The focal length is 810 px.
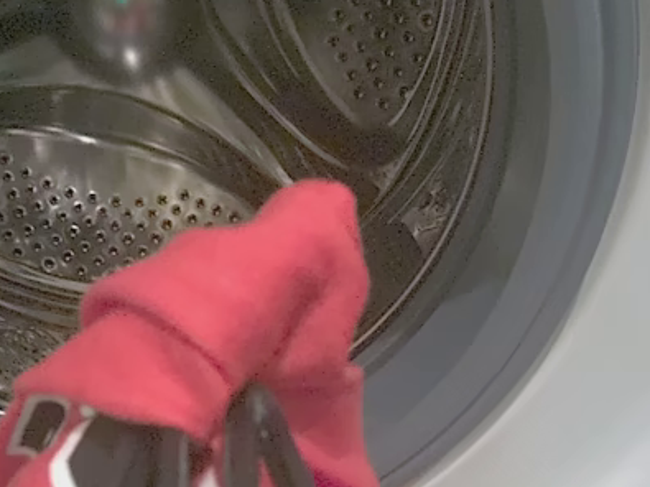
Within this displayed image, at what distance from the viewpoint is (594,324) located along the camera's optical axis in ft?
1.00

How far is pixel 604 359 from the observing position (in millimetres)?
314

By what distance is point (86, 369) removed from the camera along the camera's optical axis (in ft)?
0.30

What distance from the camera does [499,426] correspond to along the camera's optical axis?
1.064ft

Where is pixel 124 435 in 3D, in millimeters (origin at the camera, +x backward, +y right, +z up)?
(-89, -23, -22)

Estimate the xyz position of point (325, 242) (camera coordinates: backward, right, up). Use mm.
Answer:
(-107, 0, 0)

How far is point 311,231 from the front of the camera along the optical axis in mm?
106

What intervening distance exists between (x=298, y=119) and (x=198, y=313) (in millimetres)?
565

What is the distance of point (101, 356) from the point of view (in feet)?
0.30

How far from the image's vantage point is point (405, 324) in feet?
1.11

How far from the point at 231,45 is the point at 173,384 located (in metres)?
0.55

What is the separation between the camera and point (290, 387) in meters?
0.11

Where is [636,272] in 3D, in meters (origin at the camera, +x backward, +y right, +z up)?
(-0.298, 0.107, -0.011)

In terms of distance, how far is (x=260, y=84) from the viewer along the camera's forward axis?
0.63 m
